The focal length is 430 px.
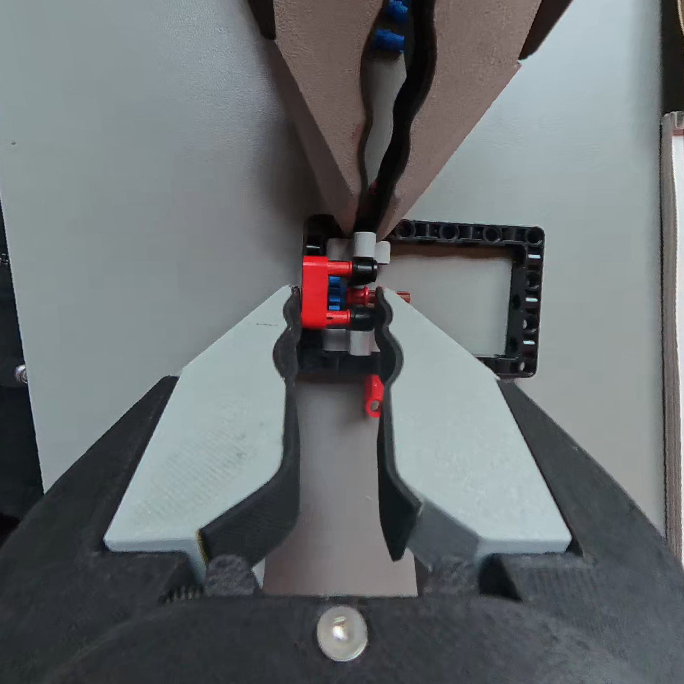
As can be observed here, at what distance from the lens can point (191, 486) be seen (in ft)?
0.234

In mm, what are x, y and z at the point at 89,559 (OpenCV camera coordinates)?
(-36, 30, 61)

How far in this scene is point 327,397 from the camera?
169mm

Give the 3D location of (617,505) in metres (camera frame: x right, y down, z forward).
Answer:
(0.043, 0.026, 0.070)

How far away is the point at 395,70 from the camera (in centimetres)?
15.5

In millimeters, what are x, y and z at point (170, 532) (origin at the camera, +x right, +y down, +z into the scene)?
(-25, 28, 65)

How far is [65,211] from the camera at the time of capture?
0.153 m

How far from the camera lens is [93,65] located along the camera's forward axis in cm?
14.8

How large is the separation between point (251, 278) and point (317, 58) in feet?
0.263

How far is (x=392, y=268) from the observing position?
164 millimetres

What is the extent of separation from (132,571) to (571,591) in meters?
0.059

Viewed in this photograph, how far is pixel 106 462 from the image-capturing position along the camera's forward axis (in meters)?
0.075

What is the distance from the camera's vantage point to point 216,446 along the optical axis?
0.257 feet

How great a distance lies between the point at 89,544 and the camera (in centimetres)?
6.3

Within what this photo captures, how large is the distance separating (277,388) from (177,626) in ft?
0.154
